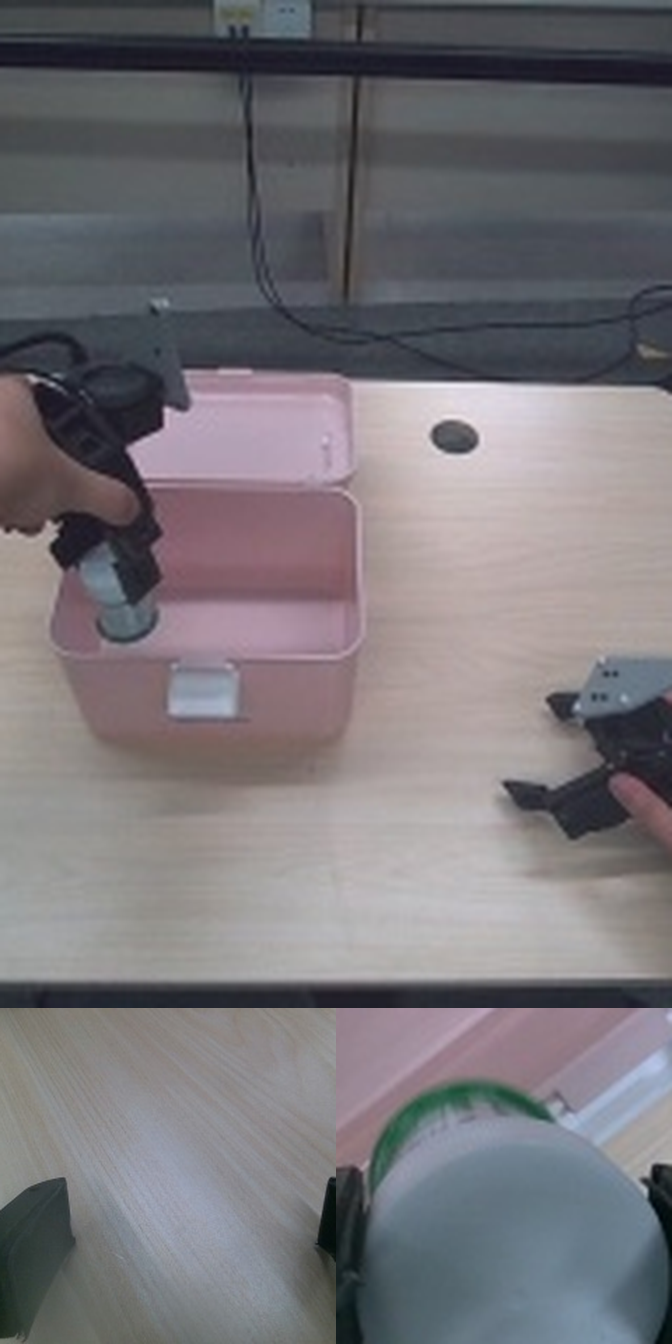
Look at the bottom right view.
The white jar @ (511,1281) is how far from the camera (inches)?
3.6 in

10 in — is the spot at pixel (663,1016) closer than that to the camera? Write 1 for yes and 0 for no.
1

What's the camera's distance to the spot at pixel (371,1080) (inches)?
11.7 in

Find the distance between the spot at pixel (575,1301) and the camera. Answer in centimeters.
9.3 cm

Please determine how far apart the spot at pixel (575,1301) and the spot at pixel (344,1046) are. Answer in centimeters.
22.1 cm

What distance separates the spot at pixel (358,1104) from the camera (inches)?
11.7 in

